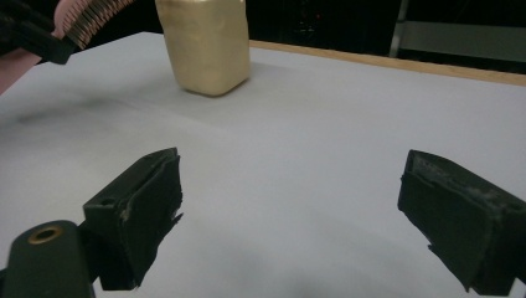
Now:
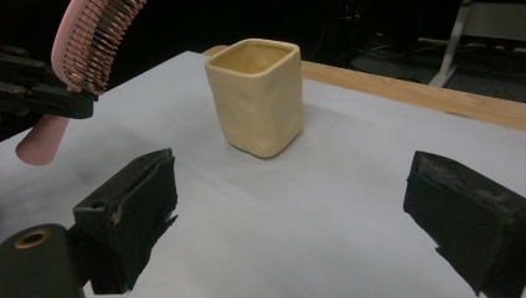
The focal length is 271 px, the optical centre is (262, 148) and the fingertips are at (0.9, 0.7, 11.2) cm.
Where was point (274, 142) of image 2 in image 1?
[222, 77]
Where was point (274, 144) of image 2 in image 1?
[222, 80]
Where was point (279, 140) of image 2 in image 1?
[227, 78]
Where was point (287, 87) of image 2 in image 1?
[232, 23]
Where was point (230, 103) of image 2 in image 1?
[180, 36]
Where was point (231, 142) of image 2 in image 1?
[182, 85]
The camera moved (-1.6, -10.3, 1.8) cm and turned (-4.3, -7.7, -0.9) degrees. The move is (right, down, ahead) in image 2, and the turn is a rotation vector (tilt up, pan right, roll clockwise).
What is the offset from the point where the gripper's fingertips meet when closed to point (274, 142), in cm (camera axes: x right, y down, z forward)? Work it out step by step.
In image 1: (222, 77)
Lens distortion: small
Corrected for the turn = (222, 77) rotated by (4.3, 7.7, 0.9) degrees = (260, 55)
Shift in y = 55 - 142 = -87 px
Pixels from centre = 55 - 148 = -93 px
Depth = (focal length × move down - pixels from centre × move ahead) / shift = (271 × (-10.3) - (-93) × 1.8) / (-87) = (-2791.3 - (-167.4)) / (-87) = -2623.9 / (-87) = 30.2 cm
Right of the camera = (x - centre x) × depth / focal length = (274 - 262) × 30.2 / 271 = 1.3 cm
Down from the camera = (y - centre y) × depth / focal length = (142 - 148) × 30.2 / 271 = -0.7 cm
From the fingertips = (right, down, depth) - fingertips = (1.3, -0.7, 30.2) - (0.9, 0.7, 11.2) = (0.4, -1.4, 19.0) cm
Would closing now pinch that exact spot? no
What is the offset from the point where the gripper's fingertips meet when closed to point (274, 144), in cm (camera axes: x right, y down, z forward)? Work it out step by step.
In image 1: (222, 80)
Lens distortion: small
Corrected for the turn = (222, 80) rotated by (4.3, 7.7, 0.9) degrees = (259, 58)
Shift in y = 58 - 144 = -86 px
Pixels from centre = 58 - 148 = -90 px
Depth = (focal length × move down - pixels from centre × move ahead) / shift = (271 × (-10.3) - (-90) × 1.8) / (-86) = (-2791.3 - (-162)) / (-86) = -2629.3 / (-86) = 30.6 cm
Right of the camera = (x - centre x) × depth / focal length = (274 - 262) × 30.6 / 271 = 1.4 cm
Down from the camera = (y - centre y) × depth / focal length = (144 - 148) × 30.6 / 271 = -0.5 cm
From the fingertips = (right, down, depth) - fingertips = (1.4, -0.5, 30.6) - (0.9, 0.7, 11.2) = (0.5, -1.2, 19.4) cm
Would closing now pinch that exact spot? no
